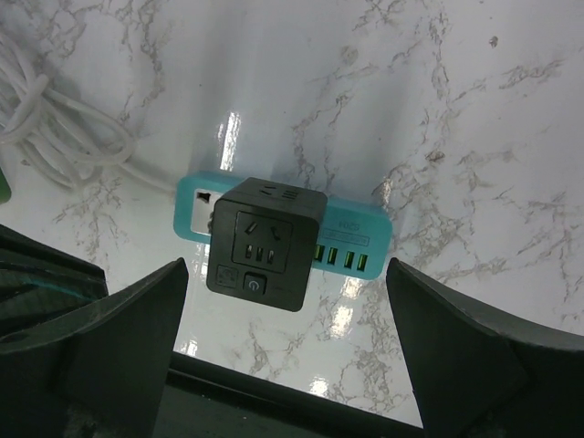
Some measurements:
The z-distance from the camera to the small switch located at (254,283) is 0.203 m.
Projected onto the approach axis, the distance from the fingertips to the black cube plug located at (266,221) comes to 0.043 m.
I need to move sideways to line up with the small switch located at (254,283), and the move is 0.018 m left.
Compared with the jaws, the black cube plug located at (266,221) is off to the left.
